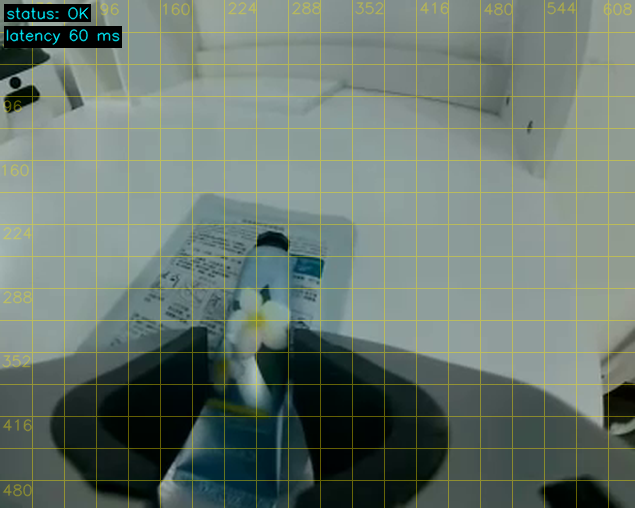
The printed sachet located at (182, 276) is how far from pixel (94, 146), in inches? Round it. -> Around 12 in
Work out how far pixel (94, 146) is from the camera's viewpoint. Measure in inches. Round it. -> Around 10 in
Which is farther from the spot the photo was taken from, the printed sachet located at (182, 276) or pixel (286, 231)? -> Pixel (286, 231)
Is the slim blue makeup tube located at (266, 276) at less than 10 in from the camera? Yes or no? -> Yes
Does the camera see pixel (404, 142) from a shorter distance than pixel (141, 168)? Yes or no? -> No
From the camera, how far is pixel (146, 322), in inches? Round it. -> Around 4 in
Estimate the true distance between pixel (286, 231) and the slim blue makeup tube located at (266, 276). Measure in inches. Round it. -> Around 2 in
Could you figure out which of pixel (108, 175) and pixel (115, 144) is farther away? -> Pixel (115, 144)
